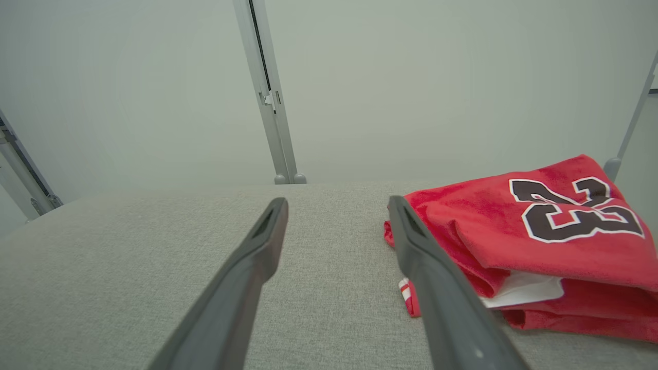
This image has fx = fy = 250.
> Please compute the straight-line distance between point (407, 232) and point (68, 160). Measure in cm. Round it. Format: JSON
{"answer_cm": 133}
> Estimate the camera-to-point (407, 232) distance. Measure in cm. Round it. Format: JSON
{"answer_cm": 9}
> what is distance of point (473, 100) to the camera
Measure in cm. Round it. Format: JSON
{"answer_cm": 67}
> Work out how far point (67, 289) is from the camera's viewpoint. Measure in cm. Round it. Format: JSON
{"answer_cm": 30}
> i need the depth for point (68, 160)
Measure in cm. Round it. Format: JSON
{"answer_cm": 93}
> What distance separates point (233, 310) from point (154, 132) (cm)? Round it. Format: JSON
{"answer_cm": 98}
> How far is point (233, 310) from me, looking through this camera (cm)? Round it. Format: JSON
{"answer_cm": 6}
